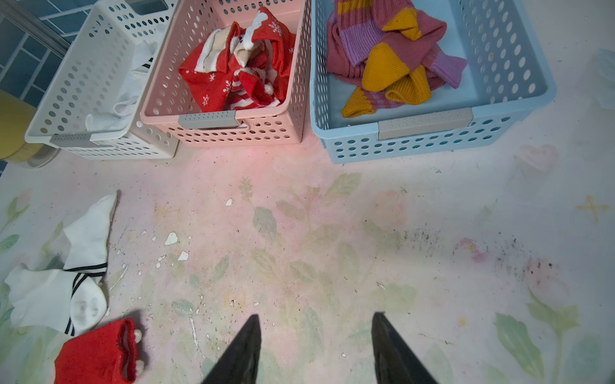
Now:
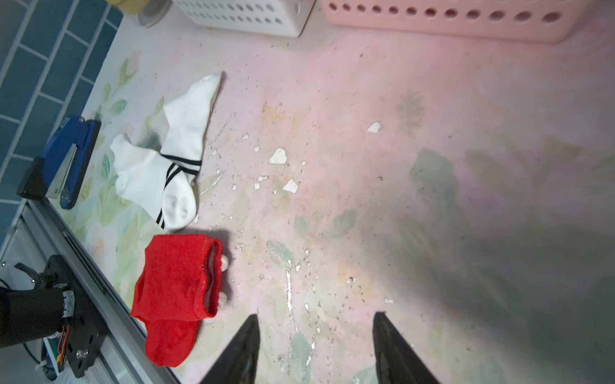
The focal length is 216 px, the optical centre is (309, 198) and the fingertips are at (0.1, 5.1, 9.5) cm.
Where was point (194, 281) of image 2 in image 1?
[110, 363]
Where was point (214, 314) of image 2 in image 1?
[133, 380]
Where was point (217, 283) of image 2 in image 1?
[133, 354]
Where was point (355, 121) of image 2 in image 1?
[217, 201]
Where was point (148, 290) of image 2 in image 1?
out of view
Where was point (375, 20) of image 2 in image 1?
[215, 144]
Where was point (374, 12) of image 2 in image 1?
[212, 141]
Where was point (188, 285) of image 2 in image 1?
[104, 368]
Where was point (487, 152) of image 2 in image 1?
[285, 200]
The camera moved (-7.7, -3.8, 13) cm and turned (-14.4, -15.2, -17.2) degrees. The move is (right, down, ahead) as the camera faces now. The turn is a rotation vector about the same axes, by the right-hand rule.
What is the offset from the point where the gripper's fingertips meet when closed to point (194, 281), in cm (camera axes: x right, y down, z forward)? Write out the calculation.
In image 1: (110, 363)
Lens distortion: small, but non-square pixels can throw off triangulation
Estimated depth ~ 22.4 cm
Right of the camera ~ -12.0 cm
Down from the camera ~ 8.0 cm
Offset = (right, down, depth) - fingertips = (-12.0, 8.0, 22.4) - (0.1, 5.1, 9.5) = (-12.1, 2.9, 12.9) cm
Between the fingers? no
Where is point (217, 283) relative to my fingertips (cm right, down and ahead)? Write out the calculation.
In image 1: (133, 354)
Lens distortion: small, but non-square pixels can throw off triangulation
Estimated depth ~ 22.3 cm
Right of the camera ~ -9.5 cm
Down from the camera ~ 8.2 cm
Offset = (right, down, depth) - fingertips = (-9.5, 8.2, 22.3) - (0.1, 5.1, 9.5) = (-9.6, 3.1, 12.8) cm
Between the fingers? no
